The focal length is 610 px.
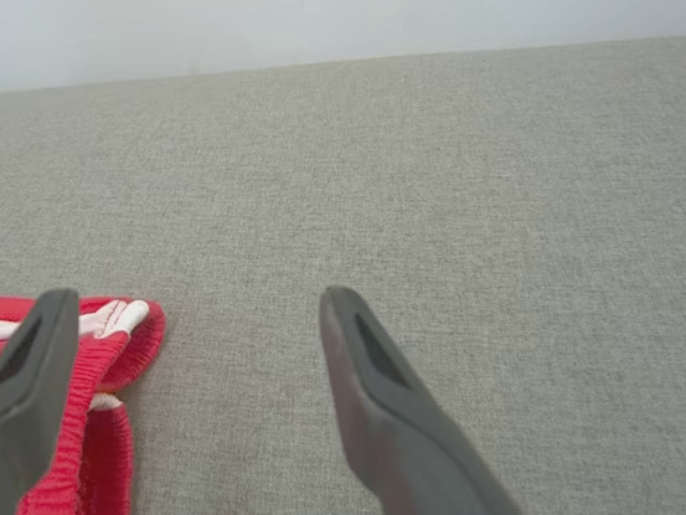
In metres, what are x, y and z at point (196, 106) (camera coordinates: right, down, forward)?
(-0.093, -0.097, 0.377)

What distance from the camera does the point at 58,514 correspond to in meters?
0.144

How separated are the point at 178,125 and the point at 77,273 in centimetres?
13.2

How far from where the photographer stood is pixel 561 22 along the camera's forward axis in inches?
21.54

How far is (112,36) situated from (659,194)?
0.486 metres

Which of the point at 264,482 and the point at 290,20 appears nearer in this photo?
the point at 264,482

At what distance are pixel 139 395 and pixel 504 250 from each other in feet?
0.511

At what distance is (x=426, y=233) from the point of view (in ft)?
0.891

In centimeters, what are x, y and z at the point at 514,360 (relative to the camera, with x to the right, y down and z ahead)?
(5.7, 3.5, 22.7)

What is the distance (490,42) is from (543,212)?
0.331 metres

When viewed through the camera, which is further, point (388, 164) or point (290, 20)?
point (290, 20)

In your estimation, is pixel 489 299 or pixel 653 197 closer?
pixel 489 299

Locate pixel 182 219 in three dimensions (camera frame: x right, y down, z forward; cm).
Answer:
(-7.7, -1.8, 28.5)

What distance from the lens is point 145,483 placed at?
196 millimetres

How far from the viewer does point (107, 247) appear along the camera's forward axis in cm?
27.3

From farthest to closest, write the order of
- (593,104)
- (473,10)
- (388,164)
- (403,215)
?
(473,10)
(593,104)
(388,164)
(403,215)

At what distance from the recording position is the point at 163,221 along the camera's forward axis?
0.932 feet

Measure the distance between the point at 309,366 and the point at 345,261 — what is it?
5.4 centimetres

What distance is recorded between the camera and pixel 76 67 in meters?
0.582

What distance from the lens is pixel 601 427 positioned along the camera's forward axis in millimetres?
211

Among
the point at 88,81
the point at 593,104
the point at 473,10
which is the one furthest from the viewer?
the point at 88,81

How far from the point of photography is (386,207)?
0.935 ft

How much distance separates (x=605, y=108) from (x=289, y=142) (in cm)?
16.3
